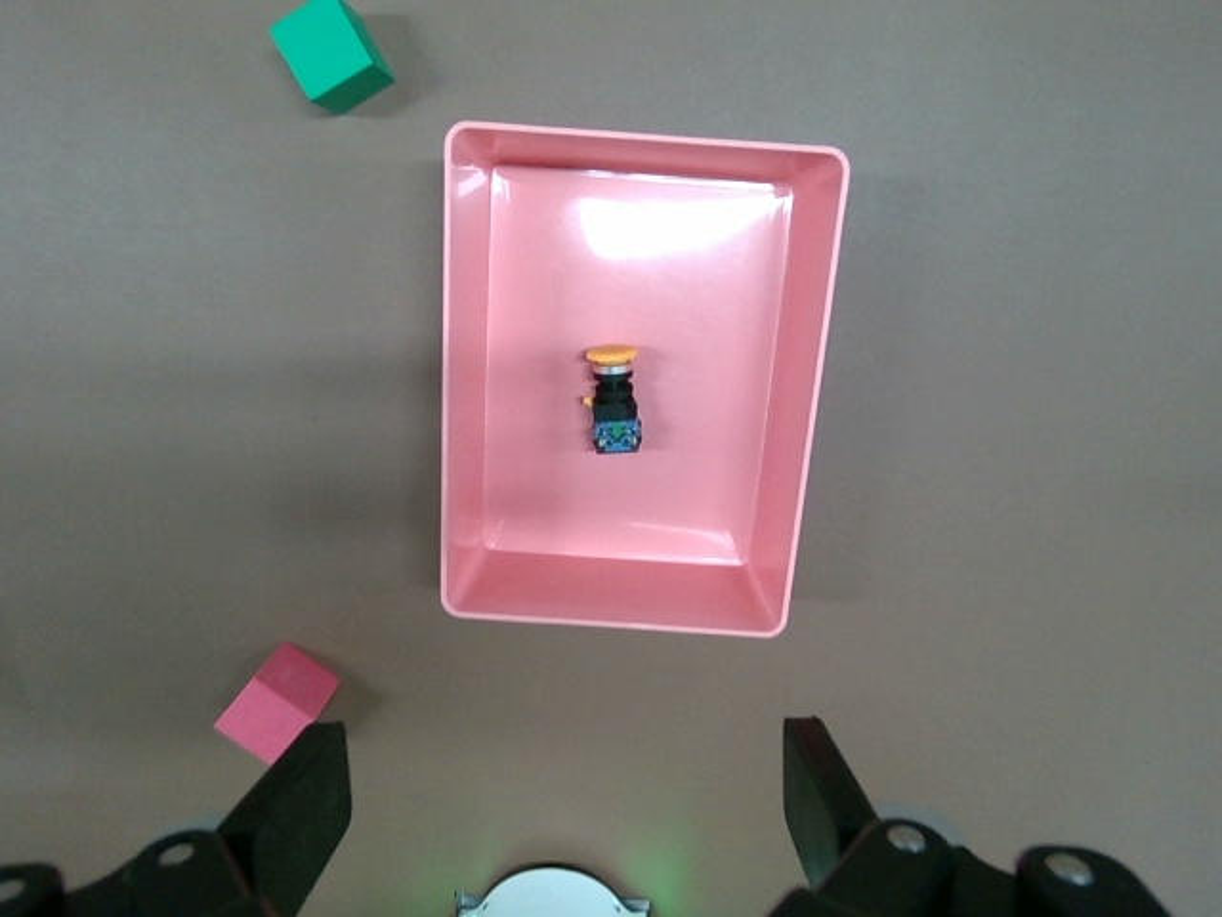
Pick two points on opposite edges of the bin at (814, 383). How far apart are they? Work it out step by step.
Physical size ≈ 32.3 cm
Edges: (612, 625), (648, 136)
Size in pixels = √((648 − 612)² + (625 − 136)²) = 490 px
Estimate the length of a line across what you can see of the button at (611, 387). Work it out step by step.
Physical size ≈ 7.9 cm
Edges: (609, 346), (615, 453)
Size in pixels = √((615 − 609)² + (453 − 346)²) = 107 px
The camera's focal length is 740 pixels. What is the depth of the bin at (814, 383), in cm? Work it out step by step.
Distance = focal length × physical size / size in pixels = 740 × 32.3 / 490 = 48.8 cm
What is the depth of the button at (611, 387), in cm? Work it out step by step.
Distance = focal length × physical size / size in pixels = 740 × 7.9 / 107 = 54.6 cm
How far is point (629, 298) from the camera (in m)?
0.556
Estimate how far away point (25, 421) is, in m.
0.589
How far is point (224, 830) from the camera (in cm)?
11.6
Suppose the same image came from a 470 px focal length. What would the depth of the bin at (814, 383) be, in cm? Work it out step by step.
Distance = focal length × physical size / size in pixels = 470 × 32.3 / 490 = 31.0 cm
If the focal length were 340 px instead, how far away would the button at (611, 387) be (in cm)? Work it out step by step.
Distance = focal length × physical size / size in pixels = 340 × 7.9 / 107 = 25.1 cm
